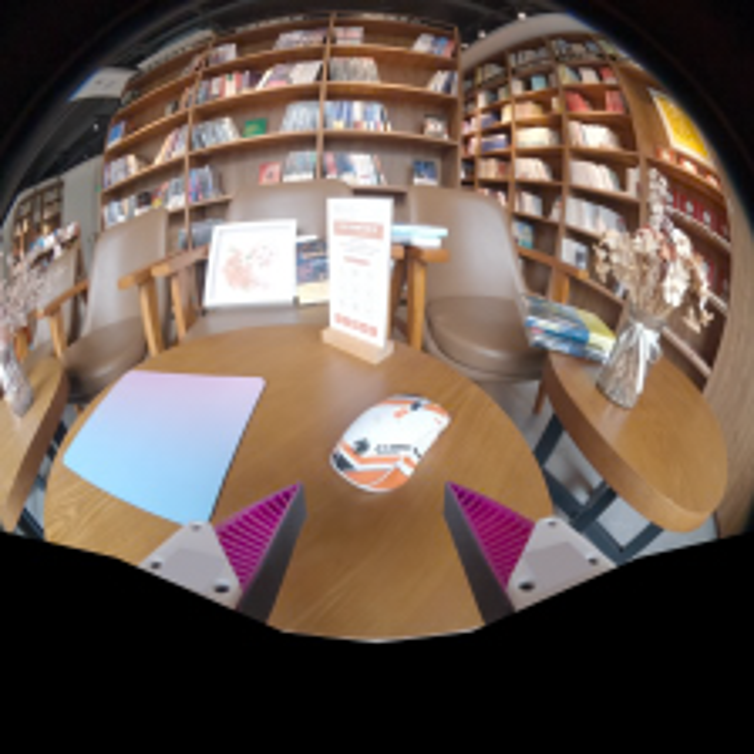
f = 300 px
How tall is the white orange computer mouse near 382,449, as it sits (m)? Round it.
0.04
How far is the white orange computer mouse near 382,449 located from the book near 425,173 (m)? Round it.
1.95
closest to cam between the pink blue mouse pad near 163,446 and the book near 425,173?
pink blue mouse pad
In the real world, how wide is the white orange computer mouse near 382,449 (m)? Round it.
0.06
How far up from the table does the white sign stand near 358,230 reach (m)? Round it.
0.20
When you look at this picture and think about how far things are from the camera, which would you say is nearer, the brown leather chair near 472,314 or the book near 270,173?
brown leather chair
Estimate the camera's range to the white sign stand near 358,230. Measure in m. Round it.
0.33
